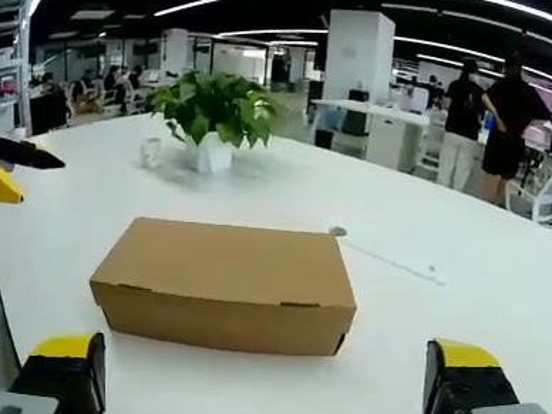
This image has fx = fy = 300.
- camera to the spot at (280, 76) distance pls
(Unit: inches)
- About 216.1 inches from the camera.
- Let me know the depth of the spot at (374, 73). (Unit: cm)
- 480.1 centimeters, roughly.
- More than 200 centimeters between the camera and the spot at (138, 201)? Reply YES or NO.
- NO
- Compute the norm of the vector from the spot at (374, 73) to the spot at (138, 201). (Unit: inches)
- About 205.2 inches.
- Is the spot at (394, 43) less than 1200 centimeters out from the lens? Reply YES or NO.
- YES
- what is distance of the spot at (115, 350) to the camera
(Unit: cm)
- It's roughly 29.7 centimeters from the lens.
